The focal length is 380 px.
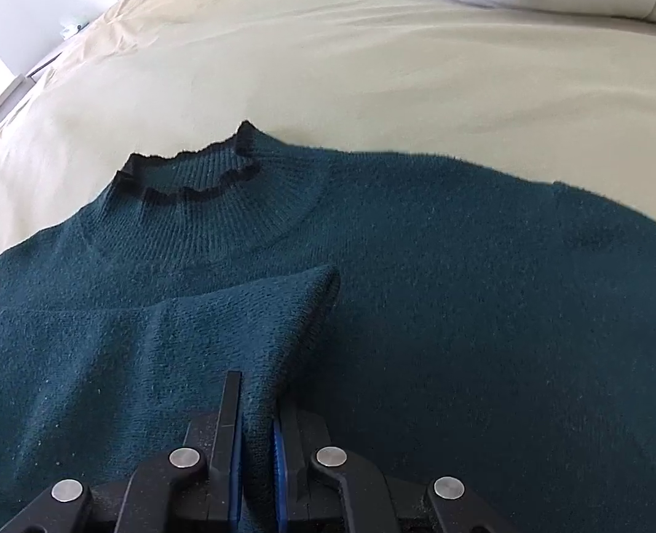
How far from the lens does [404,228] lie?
17.2 centimetres

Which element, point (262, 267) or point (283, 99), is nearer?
point (262, 267)

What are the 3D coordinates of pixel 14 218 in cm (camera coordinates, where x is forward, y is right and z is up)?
(26.4, -28.7, 5.0)

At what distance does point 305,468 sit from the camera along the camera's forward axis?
7.5 cm

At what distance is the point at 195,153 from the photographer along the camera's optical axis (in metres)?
0.23

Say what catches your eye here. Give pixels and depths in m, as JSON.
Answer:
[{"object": "cream bed sheet", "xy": [389, 45], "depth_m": 0.263}, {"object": "ruffled black-edged collar", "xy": [192, 168], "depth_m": 0.224}, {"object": "dark teal knit sweater", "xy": [450, 291], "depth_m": 0.150}]

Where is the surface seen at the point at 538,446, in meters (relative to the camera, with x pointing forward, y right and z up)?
(0.109, 0.078, -0.060)

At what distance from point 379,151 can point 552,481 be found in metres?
0.18

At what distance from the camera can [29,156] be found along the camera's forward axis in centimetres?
33.5

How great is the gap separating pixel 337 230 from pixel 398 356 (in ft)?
0.22

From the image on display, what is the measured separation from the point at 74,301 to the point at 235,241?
4.13 inches

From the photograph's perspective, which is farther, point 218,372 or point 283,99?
point 283,99

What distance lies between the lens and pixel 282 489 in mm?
70

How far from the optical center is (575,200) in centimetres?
16.0

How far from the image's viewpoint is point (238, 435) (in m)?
0.08

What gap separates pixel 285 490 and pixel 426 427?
7.1 centimetres

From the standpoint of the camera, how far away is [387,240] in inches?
6.71
